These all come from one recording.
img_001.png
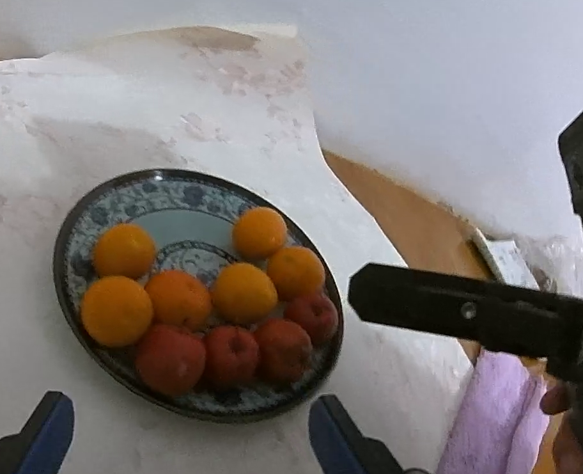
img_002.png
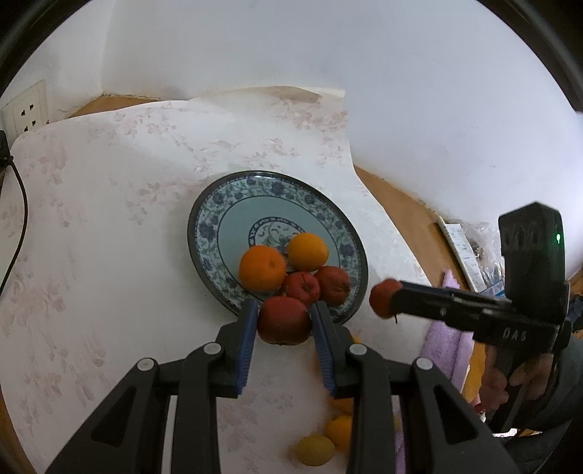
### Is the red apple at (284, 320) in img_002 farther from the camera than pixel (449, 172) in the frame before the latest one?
No.

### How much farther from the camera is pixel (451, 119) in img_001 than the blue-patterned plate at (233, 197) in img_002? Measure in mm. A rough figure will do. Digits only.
240

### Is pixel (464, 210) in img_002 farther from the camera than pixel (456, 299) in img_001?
Yes.

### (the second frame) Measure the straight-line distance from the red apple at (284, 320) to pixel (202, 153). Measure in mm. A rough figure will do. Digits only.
228

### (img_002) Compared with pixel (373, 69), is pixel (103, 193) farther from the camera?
No.

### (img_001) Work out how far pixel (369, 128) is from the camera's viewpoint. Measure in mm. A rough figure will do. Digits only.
458

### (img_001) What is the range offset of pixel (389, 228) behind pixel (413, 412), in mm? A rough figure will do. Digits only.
159

